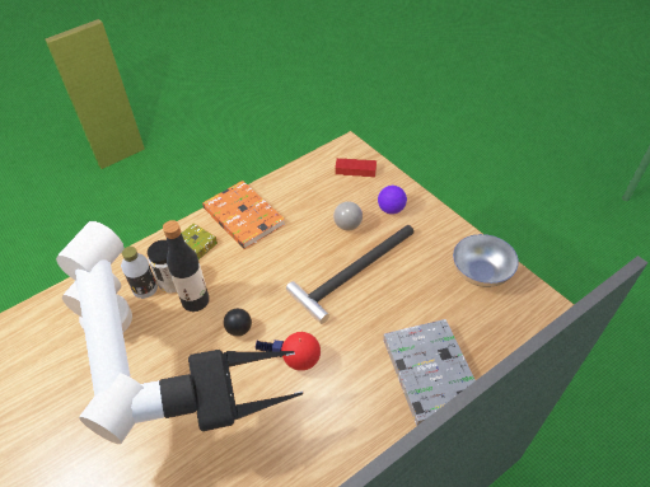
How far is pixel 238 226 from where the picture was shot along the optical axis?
133.7 centimetres

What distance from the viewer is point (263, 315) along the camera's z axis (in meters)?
1.198

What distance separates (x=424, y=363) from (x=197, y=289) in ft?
1.527

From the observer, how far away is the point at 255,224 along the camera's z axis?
1341mm

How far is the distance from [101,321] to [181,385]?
16.8 centimetres

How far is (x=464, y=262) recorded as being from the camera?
1271 millimetres

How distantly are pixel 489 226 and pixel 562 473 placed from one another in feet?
3.156

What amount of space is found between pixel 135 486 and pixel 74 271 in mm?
382

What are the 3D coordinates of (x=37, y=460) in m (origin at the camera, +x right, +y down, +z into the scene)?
(-0.511, 0.386, 1.003)

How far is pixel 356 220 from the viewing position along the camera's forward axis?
1307 millimetres

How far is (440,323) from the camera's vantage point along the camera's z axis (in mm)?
1150

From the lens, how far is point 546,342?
923 millimetres

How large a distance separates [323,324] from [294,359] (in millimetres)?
134

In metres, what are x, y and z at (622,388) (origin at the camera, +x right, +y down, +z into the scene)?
(0.932, 0.455, 1.856)

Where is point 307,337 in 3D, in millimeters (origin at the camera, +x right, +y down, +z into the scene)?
(-34, 176, 1085)

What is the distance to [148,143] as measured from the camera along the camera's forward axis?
8.873ft

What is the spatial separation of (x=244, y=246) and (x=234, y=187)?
18.3 cm

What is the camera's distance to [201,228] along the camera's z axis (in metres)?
1.330
